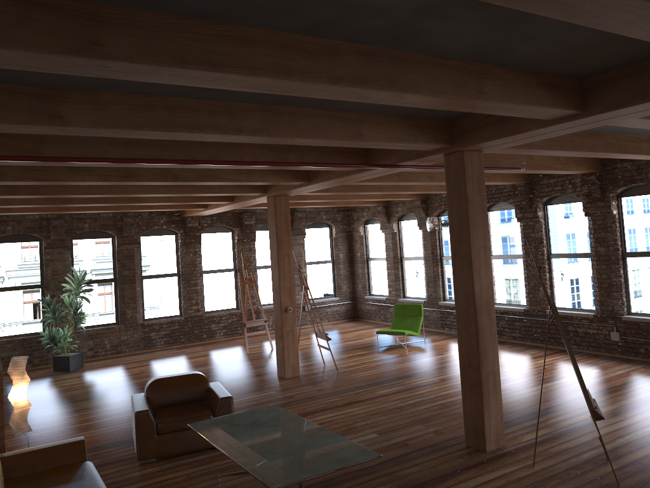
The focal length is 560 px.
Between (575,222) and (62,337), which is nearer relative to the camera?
(575,222)

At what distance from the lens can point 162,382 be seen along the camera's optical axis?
6.69 m

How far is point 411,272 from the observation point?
558 inches

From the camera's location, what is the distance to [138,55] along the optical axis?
2675 millimetres

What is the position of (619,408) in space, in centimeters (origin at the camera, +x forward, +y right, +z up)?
(678, 355, -230)

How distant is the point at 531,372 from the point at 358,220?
25.1 feet

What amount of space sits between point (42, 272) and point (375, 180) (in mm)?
7788

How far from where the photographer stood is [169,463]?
5.96m

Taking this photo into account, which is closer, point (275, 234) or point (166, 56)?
point (166, 56)

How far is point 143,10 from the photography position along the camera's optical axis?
8.87ft

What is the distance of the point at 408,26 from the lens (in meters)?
3.14

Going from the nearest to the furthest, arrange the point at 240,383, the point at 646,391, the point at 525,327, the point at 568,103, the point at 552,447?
1. the point at 568,103
2. the point at 552,447
3. the point at 646,391
4. the point at 240,383
5. the point at 525,327

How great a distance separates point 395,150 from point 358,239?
30.8ft

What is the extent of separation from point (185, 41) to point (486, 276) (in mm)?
4149

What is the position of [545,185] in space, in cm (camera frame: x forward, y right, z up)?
(1050, 412, 61)

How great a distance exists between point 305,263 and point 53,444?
10.5 metres

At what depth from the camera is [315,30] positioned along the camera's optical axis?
3.11 meters

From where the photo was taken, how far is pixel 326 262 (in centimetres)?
1584

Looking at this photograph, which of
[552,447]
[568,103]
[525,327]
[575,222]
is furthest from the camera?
[525,327]

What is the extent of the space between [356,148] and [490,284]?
230 cm

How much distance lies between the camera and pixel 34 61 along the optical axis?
256 centimetres

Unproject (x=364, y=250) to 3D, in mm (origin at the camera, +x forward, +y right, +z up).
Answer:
(15740, 1111, -896)

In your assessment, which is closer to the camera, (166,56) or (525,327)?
(166,56)
